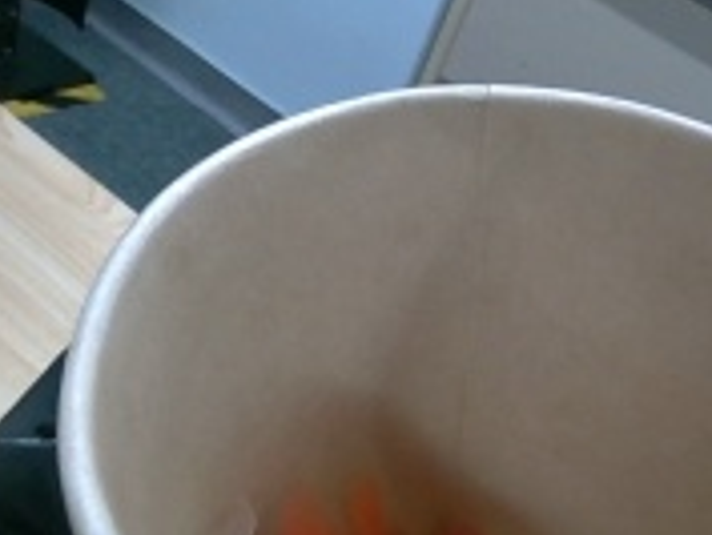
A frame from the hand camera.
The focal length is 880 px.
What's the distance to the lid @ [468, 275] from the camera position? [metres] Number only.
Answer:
not found
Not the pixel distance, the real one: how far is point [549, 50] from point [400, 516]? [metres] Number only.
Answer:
1.392
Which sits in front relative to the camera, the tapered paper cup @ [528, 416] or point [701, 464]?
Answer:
point [701, 464]
